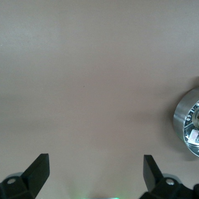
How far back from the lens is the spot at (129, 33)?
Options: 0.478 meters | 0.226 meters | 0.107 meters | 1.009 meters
0.478 meters
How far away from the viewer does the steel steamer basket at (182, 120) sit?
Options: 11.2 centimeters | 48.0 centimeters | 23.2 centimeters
48.0 centimeters
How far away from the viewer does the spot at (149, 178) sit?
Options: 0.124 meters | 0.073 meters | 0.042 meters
0.124 meters
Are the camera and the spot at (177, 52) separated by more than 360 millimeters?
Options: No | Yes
Yes
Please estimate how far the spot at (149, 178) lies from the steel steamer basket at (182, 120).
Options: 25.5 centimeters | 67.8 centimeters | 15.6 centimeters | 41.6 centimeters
41.6 centimeters
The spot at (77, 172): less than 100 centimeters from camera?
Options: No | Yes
Yes
